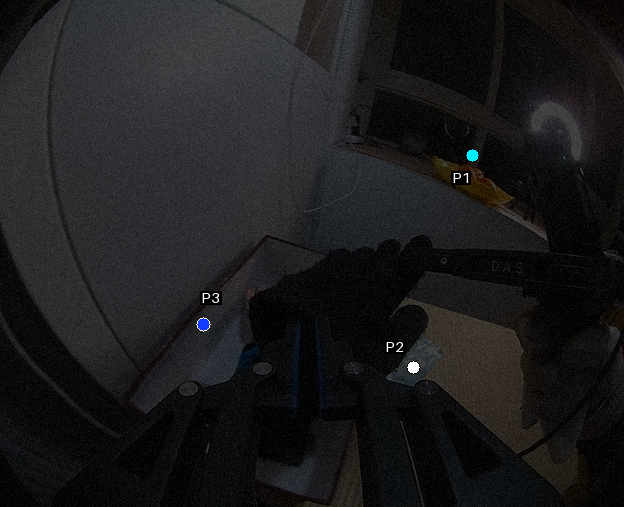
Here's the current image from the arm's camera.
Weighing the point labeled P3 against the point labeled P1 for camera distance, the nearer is the point labeled P3.
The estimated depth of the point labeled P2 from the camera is 30.5 centimeters.
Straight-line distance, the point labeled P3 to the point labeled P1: 147.4 centimeters.
